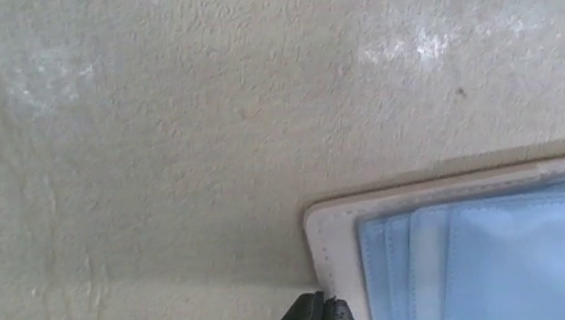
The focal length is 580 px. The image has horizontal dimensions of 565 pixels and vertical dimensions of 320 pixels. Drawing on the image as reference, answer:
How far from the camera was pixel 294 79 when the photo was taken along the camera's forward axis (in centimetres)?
12.6

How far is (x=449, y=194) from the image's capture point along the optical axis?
0.457 feet

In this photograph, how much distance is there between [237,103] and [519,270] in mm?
86

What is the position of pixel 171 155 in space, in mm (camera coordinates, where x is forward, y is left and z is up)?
(135, 24, 1)

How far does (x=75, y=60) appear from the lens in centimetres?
12.3

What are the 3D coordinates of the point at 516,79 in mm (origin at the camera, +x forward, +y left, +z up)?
(126, -52, 18)

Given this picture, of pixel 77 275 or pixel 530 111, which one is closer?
pixel 530 111

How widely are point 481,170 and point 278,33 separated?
59 millimetres

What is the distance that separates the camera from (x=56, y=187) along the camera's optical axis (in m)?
0.139

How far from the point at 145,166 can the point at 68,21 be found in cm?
3.4

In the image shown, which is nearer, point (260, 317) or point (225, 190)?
point (225, 190)

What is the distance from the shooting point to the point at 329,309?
12.7 cm

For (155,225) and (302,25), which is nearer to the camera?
(302,25)

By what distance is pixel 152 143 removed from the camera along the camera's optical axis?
0.133 meters

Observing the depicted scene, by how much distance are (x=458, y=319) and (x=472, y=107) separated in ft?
0.210

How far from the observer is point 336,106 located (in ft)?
0.423

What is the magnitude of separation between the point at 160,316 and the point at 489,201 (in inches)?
3.65

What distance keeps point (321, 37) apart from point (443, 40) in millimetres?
26

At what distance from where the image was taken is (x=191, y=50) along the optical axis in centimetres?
12.3

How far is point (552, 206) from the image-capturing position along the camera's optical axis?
0.452ft

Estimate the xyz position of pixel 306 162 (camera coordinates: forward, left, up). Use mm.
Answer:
(136, -6, -1)
